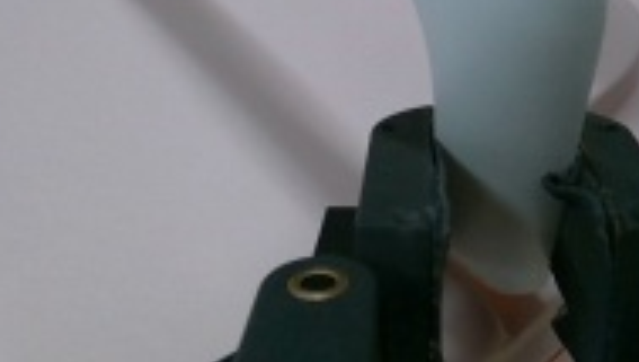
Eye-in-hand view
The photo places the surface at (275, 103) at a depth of 14 cm.
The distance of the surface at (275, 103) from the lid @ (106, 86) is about 4 cm.
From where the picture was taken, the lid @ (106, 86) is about 15 cm away.
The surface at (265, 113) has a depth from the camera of 14 cm.
